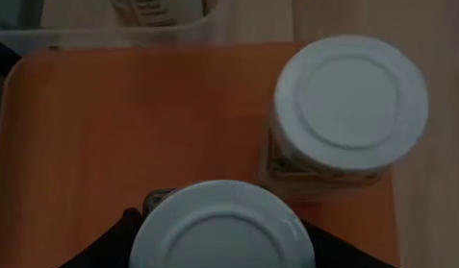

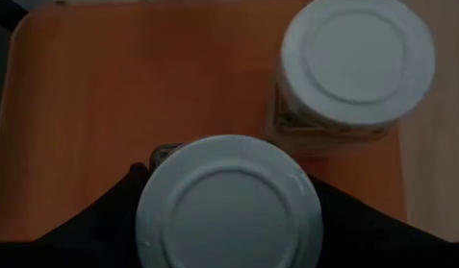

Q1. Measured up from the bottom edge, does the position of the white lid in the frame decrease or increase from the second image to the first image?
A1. decrease

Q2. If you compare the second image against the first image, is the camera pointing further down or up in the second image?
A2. down

